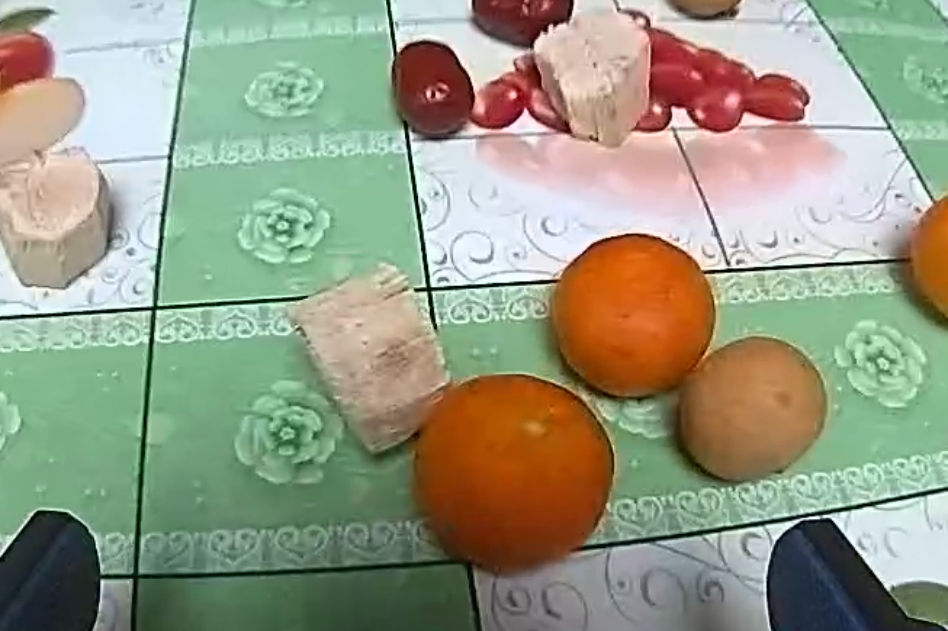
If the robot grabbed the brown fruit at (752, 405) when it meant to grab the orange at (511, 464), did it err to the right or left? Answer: right
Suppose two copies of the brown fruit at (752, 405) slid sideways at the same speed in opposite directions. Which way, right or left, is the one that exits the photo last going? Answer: left
